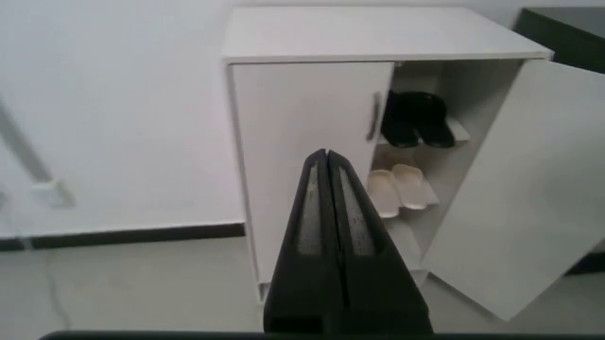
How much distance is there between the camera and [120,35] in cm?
69.3

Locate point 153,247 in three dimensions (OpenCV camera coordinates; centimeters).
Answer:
(-53.8, 27.0, 113.8)

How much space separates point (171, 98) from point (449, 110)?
72.0cm

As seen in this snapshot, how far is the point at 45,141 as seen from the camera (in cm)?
84.5

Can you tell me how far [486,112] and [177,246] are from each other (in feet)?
3.467

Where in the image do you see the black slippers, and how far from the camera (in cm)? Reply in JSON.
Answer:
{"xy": [419, 119], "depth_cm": 74.4}

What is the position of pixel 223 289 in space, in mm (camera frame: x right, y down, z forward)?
(-259, 388, 1046)

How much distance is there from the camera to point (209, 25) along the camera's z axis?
698 mm

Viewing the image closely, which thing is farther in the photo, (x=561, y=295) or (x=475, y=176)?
(x=561, y=295)

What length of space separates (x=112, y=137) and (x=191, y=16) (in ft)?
1.352

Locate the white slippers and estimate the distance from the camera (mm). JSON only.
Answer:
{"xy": [405, 189], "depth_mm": 885}

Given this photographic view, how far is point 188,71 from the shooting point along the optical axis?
0.758 meters

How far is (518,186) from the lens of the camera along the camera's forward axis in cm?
65.5

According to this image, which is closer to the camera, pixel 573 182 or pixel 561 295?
pixel 573 182

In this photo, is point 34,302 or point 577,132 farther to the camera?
point 34,302

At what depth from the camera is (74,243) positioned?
110.8 centimetres

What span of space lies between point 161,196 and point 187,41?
52.8 centimetres

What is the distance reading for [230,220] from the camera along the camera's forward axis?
113.3 cm

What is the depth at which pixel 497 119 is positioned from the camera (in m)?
0.614
